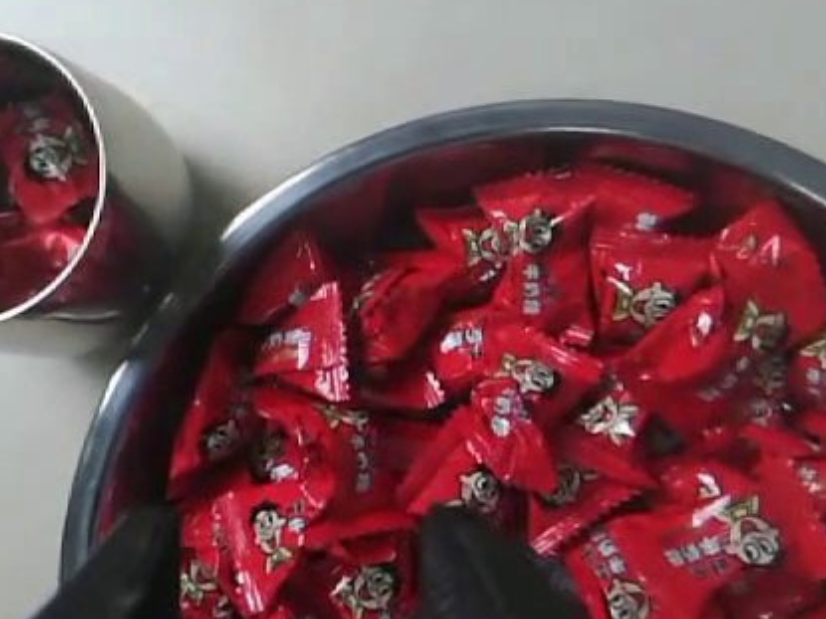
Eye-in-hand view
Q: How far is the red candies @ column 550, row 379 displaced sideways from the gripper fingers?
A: For the red candies @ column 550, row 379: 2.3 inches to the right.
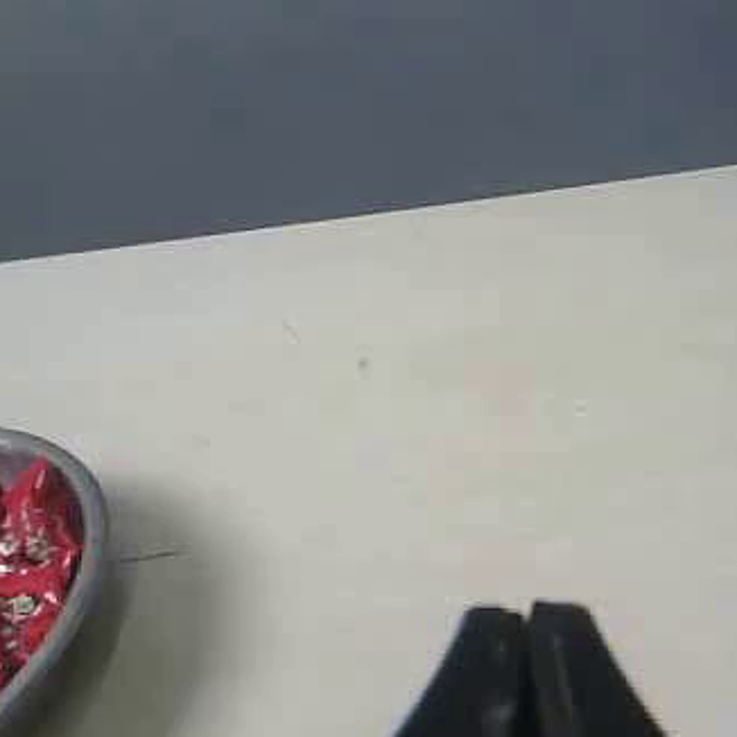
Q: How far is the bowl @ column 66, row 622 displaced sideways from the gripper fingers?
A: For the bowl @ column 66, row 622: 5.5 inches to the left.
